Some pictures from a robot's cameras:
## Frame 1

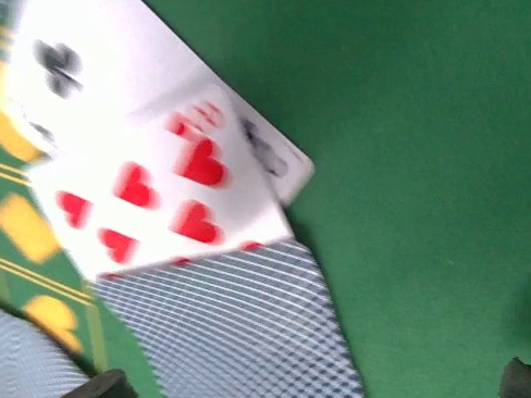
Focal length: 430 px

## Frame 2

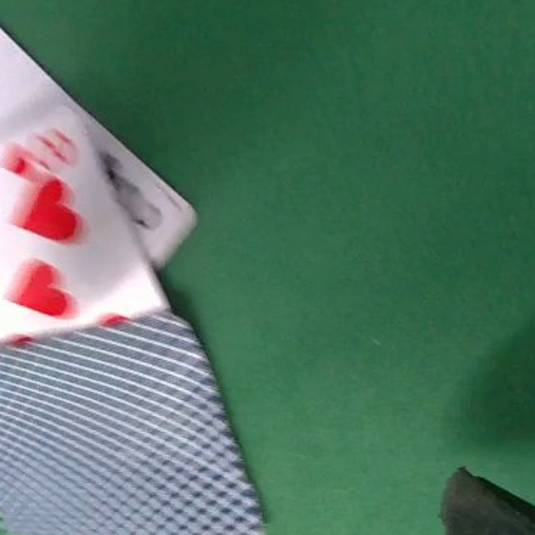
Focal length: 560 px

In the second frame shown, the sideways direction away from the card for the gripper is right.
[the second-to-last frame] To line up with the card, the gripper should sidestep left.
